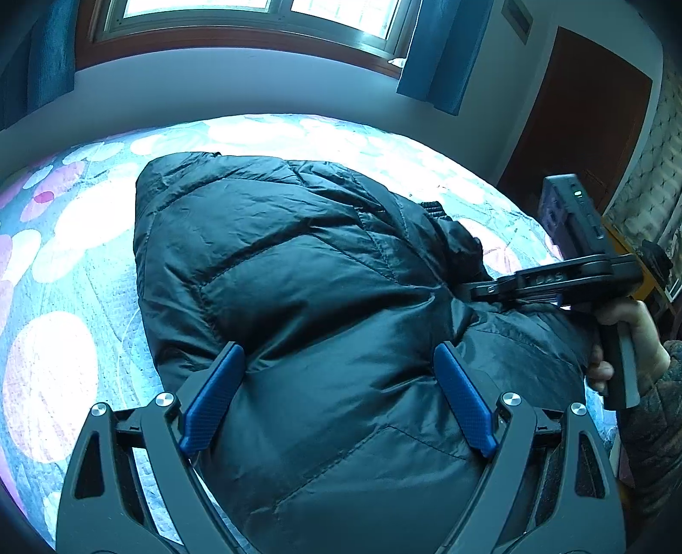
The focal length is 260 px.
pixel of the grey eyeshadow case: no grey eyeshadow case in this image
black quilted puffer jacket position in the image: (297,264)
